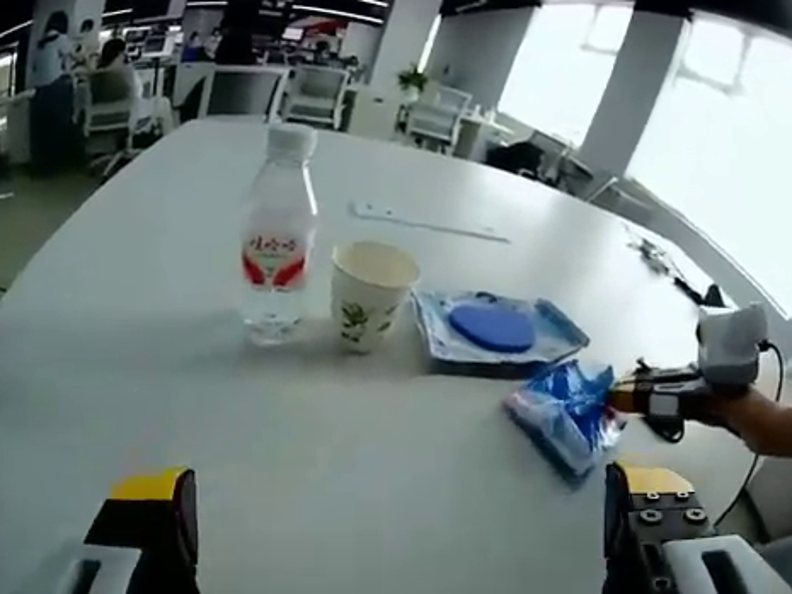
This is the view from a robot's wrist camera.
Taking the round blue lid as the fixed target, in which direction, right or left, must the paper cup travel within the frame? right
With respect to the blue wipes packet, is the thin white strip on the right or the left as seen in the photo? left
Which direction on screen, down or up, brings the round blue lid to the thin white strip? up
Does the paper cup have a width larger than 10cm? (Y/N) N
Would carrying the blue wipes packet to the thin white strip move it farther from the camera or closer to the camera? farther
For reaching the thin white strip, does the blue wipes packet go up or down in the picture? up
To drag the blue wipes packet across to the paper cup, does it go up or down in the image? up
